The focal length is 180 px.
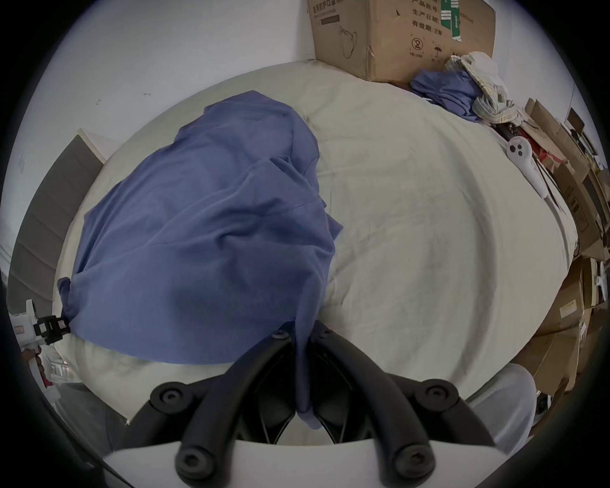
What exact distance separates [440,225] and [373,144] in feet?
0.398

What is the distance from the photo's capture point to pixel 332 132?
0.201m

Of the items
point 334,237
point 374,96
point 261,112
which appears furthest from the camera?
point 374,96

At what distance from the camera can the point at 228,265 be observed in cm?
13.4

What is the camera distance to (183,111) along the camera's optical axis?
42.6 centimetres

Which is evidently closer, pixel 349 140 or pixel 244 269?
pixel 244 269

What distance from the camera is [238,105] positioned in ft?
0.865

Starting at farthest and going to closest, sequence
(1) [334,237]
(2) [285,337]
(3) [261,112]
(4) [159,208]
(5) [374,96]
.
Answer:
(5) [374,96], (3) [261,112], (4) [159,208], (1) [334,237], (2) [285,337]

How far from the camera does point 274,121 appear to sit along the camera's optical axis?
0.714 ft

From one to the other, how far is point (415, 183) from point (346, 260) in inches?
4.32

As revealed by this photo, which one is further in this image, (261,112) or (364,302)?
(261,112)

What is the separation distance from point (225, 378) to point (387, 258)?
0.402 feet

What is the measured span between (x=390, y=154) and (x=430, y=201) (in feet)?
0.234

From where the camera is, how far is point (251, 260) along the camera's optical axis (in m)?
0.133

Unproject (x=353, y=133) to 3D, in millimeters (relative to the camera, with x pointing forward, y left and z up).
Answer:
(196, -61, 140)

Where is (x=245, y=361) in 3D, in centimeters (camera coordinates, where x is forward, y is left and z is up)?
(6.4, 2.5, -5.0)

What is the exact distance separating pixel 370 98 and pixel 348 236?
306mm

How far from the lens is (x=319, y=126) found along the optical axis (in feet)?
0.691

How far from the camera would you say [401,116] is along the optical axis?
213mm

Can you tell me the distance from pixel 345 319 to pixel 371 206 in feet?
0.310

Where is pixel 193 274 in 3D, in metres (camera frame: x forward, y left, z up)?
(0.134, 0.096, -0.026)

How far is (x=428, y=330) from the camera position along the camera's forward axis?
0.096 metres

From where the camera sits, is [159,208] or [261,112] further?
[261,112]
